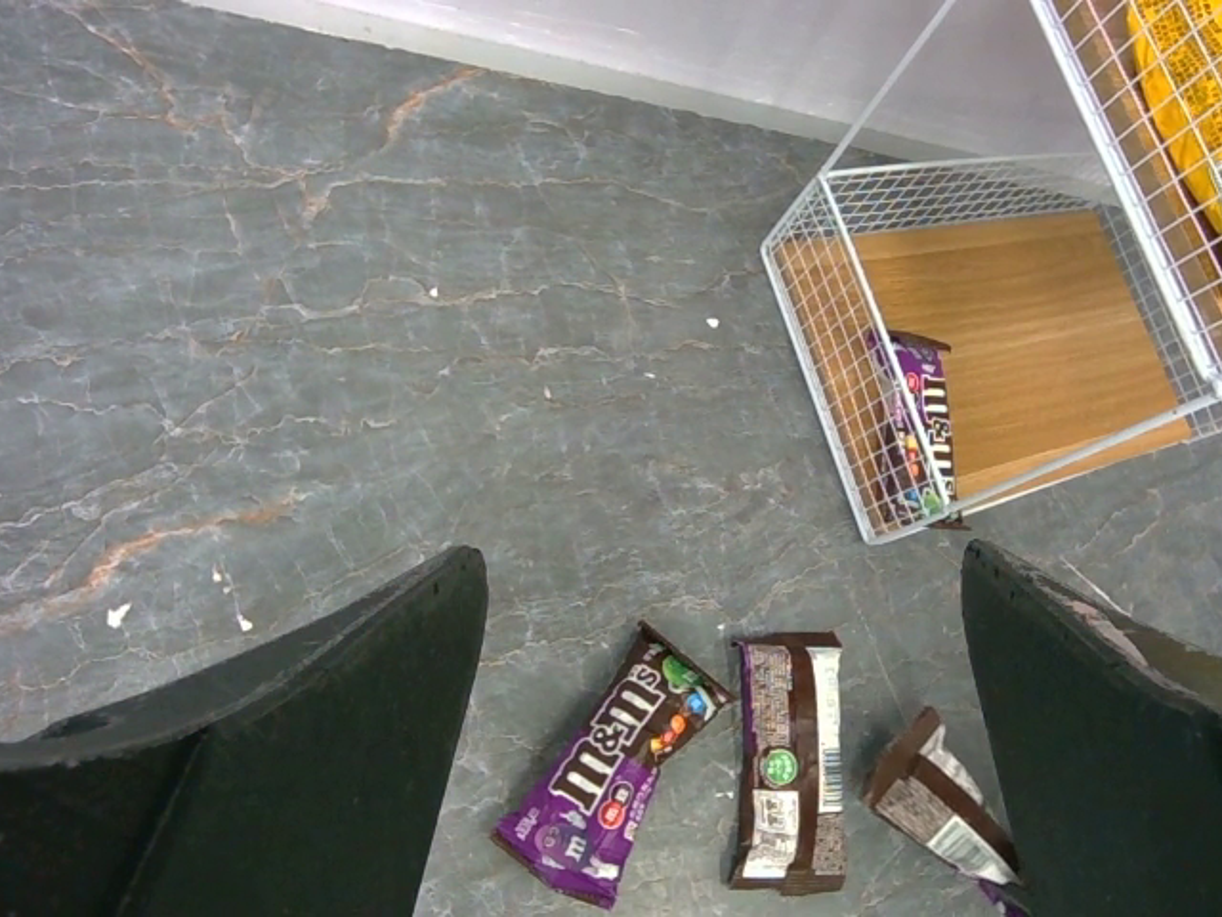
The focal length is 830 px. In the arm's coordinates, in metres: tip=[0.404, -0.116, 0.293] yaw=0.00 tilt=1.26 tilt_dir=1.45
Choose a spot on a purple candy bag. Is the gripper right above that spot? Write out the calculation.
Purple candy bag: at (568, 830)
Where the gripper would land: (518, 691)
Error right in the picture ~ 0.023 m
Error up in the picture ~ -0.061 m
Picture right, in the arm's axes = (cos(yaw), sin(yaw)) = (cos(0.00), sin(0.00)) = (1.000, 0.000)
Picture up, in the arm's axes = (-sin(yaw), cos(yaw)) = (0.000, 1.000)
Move = error right * picture right + error up * picture up = 0.023 * (1.000, 0.000) + (-0.061) * (0.000, 1.000) = (0.023, -0.061) m
Target = tip + move = (0.404, -0.116) + (0.023, -0.061) = (0.427, -0.177) m
Length of the move = sqrt(0.023**2 + (-0.061)**2) = 0.065 m
Lined up (within 0.02 m)? 0.065 >= 0.02, so no
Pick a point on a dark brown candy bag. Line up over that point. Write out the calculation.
Dark brown candy bag: at (793, 839)
Where the gripper would land: (518, 691)
Error right in the picture ~ 0.136 m
Error up in the picture ~ -0.069 m
Picture right, in the arm's axes = (cos(yaw), sin(yaw)) = (cos(0.00), sin(0.00)) = (1.000, 0.000)
Picture up, in the arm's axes = (-sin(yaw), cos(yaw)) = (0.000, 1.000)
Move = error right * picture right + error up * picture up = 0.136 * (1.000, 0.000) + (-0.069) * (0.000, 1.000) = (0.136, -0.069) m
Target = tip + move = (0.404, -0.116) + (0.136, -0.069) = (0.540, -0.185) m
Length of the move = sqrt(0.136**2 + (-0.069)**2) = 0.153 m
Lined up before the move (within 0.02 m)? 0.153 >= 0.02, so no
